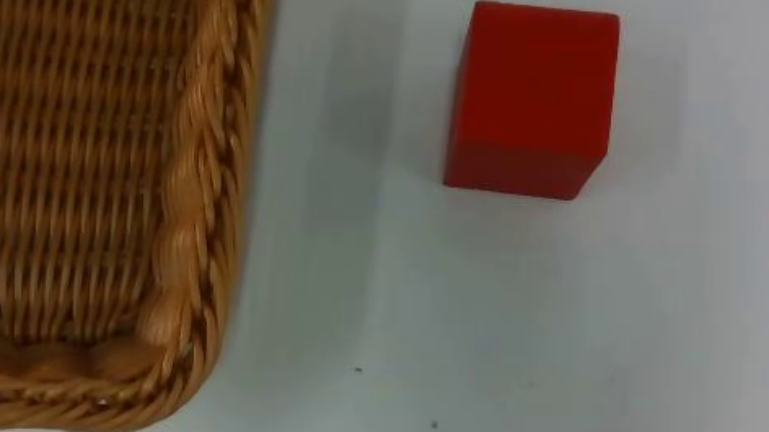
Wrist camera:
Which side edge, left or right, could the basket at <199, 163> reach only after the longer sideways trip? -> Right
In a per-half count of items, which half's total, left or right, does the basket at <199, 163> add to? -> Left
